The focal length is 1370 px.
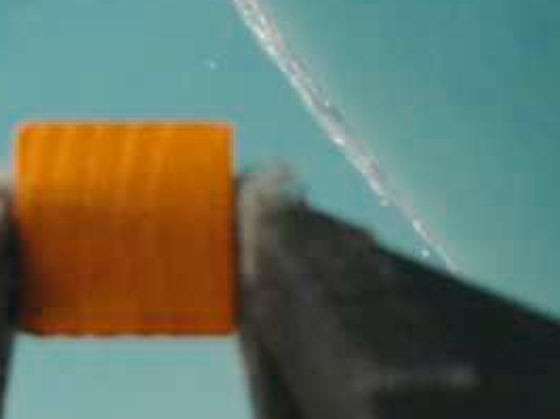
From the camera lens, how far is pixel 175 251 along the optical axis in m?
0.145

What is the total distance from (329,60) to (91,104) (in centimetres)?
5.9

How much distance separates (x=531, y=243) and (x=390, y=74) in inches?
2.05

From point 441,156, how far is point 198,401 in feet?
0.270

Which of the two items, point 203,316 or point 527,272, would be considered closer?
point 203,316

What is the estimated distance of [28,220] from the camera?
144 millimetres

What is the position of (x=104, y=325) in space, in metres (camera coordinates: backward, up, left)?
(-0.146, -0.012, 0.019)

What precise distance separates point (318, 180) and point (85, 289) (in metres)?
0.189

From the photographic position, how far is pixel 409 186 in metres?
0.334

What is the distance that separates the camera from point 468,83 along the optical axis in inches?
13.13

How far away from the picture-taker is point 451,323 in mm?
101

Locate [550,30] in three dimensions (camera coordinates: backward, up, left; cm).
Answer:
(-32.9, 4.2, -6.3)

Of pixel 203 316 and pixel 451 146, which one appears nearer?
pixel 203 316

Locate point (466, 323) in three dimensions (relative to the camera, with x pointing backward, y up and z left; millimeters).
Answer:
(-101, -8, -13)

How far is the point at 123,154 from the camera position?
14.5 centimetres

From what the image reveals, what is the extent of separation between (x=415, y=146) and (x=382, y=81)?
1.8cm

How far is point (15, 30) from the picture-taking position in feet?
1.058

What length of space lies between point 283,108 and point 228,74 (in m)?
0.016

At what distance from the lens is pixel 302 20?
1.095 ft

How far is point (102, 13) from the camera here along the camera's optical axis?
32.6 centimetres

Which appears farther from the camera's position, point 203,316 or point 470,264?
point 470,264
